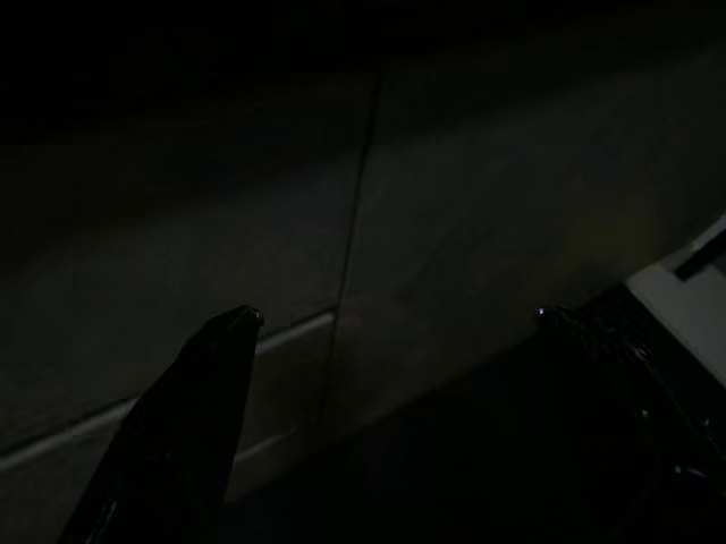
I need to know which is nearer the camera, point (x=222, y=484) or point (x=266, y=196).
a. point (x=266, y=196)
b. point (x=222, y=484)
b

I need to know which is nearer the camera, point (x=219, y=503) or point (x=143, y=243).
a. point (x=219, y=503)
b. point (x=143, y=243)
a

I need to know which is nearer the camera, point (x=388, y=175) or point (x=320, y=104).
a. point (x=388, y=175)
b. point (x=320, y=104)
b

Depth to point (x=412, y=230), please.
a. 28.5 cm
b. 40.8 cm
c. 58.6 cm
a

